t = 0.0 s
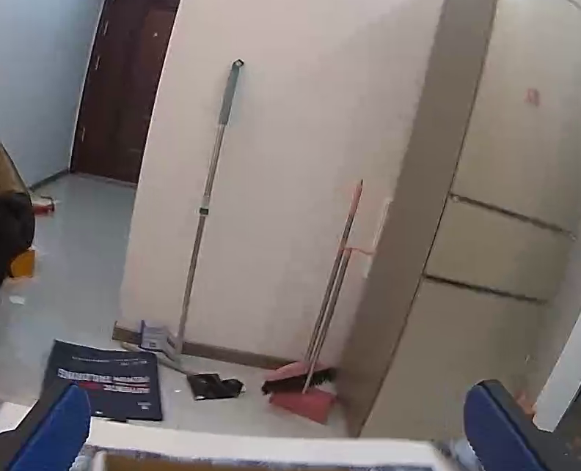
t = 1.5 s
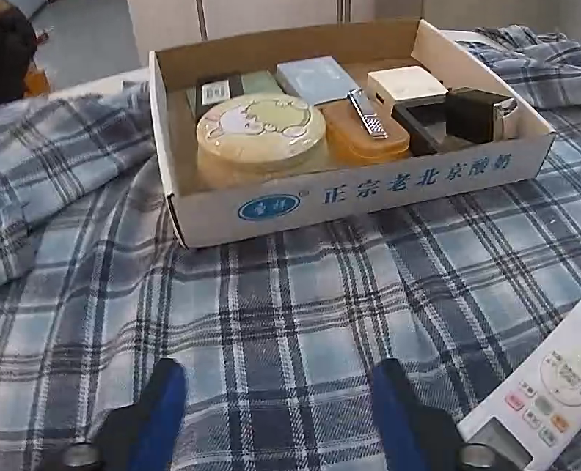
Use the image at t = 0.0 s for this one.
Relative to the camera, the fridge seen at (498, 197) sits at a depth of 1.22 meters.
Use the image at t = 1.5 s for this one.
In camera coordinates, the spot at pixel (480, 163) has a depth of 0.25 meters.
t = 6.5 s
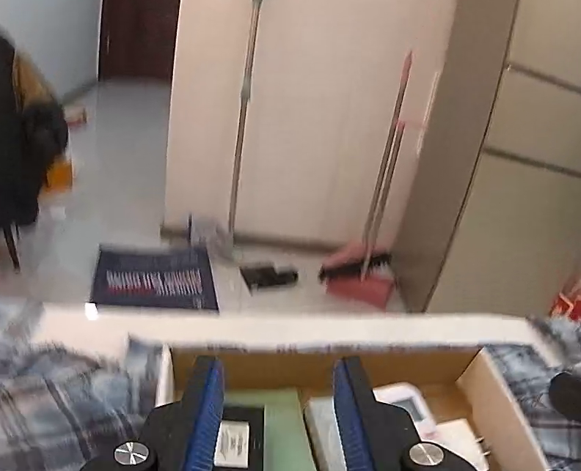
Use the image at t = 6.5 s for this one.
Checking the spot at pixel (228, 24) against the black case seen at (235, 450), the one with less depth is the black case seen at (235, 450).
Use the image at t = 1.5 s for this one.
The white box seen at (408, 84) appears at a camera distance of 0.32 meters.
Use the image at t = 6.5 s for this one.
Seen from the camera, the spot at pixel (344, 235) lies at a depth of 1.82 meters.
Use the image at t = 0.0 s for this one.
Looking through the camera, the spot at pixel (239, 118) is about 1.57 meters away.
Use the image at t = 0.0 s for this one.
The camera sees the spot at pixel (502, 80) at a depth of 1.12 meters.
